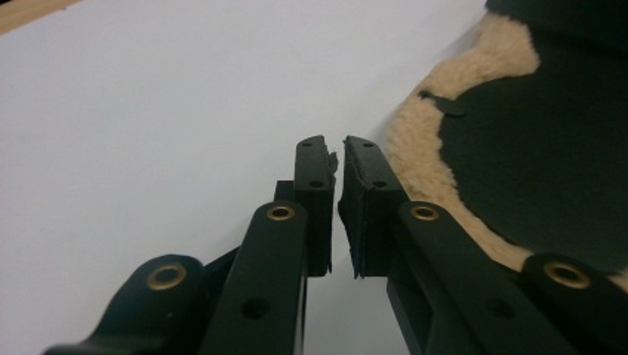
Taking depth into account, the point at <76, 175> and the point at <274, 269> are 156 millimetres apart.
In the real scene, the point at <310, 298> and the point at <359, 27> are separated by 182 millimetres, point to point.
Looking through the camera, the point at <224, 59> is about 208 millimetres away.
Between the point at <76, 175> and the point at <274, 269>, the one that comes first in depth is the point at <274, 269>.
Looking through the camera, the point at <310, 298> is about 124 millimetres away.
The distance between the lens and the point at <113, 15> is 246 millimetres.
